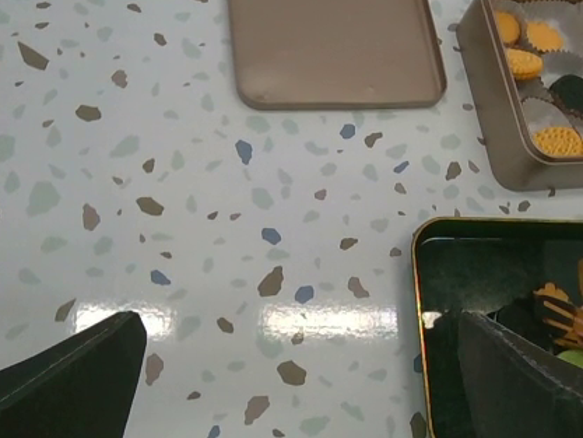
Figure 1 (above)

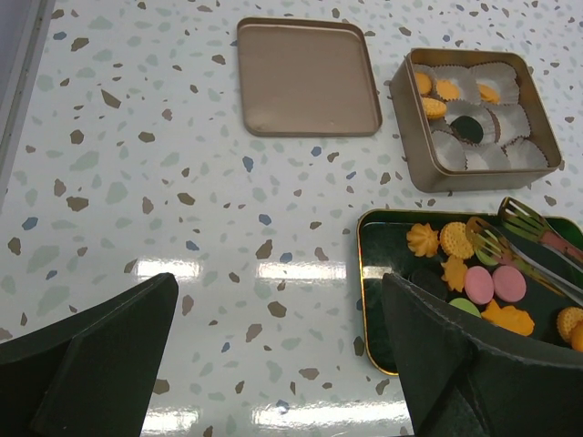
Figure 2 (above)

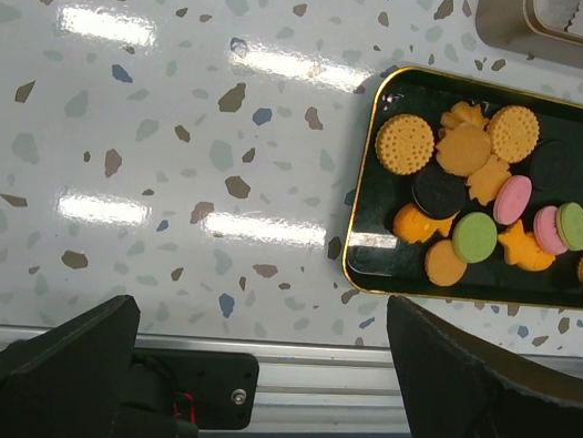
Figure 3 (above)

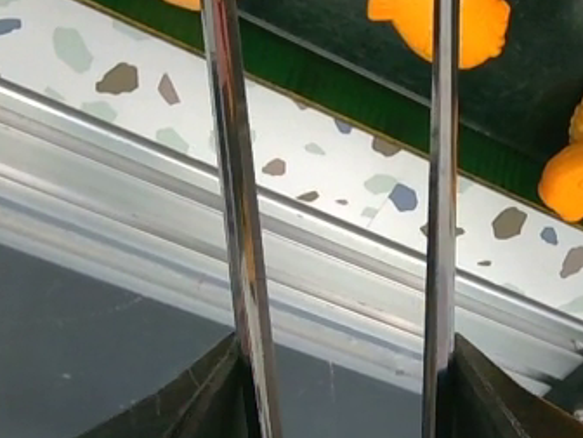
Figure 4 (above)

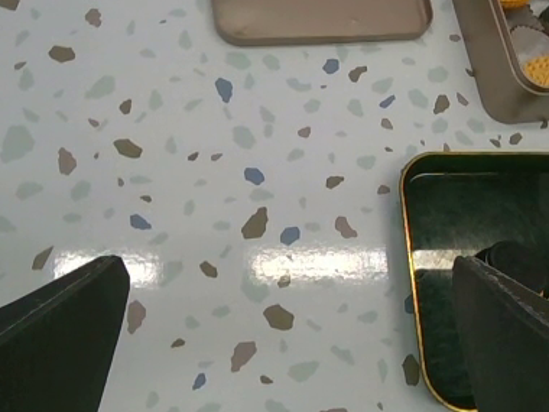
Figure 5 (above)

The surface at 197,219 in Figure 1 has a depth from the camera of forty-one centimetres.
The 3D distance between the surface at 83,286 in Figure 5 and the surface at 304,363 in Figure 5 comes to twenty-eight centimetres.
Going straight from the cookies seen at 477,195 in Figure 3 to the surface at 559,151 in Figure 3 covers eight centimetres.
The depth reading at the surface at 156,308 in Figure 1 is thirty-nine centimetres.
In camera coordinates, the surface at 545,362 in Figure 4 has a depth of thirty-six centimetres.
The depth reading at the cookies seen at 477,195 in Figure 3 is thirty-seven centimetres.
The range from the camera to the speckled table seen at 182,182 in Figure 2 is forty-one centimetres.
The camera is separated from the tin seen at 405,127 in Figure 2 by forty-seven centimetres.
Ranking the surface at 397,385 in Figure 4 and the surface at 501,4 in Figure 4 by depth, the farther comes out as the surface at 397,385 in Figure 4.
